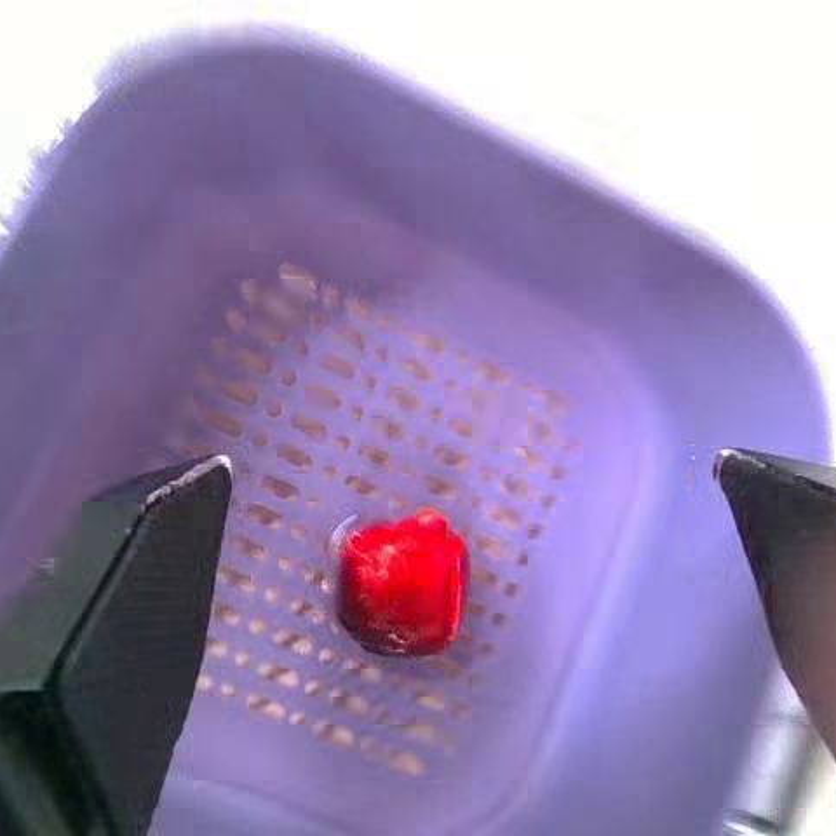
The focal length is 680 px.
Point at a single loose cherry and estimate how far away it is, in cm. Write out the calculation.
Location: (403, 580)
Endpoints: (396, 520), (409, 656)
Size in pixels = sqrt((409 - 396)^2 + (656 - 520)^2) = 137 px
Real size ≈ 3.0 cm
Distance from the camera = focal length * real size / size in pixels = 680 * 3.0 / 137 = 14.9 cm
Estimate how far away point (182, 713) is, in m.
0.075
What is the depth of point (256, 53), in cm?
10.9
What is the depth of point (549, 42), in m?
0.195
